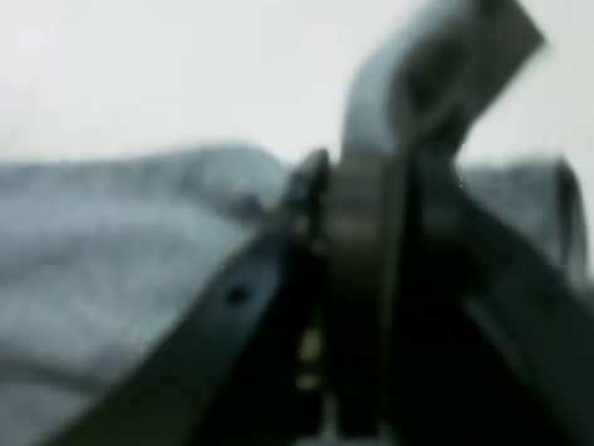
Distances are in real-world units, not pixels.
From the spot at pixel (33,352) to the spot at pixel (553,390) it is 31 centimetres.
The spot at pixel (177,28) lies at roughly 39 centimetres from the camera.
The distance separating the spot at pixel (177,28) and the spot at pixel (82,107) is roughly 7 centimetres.
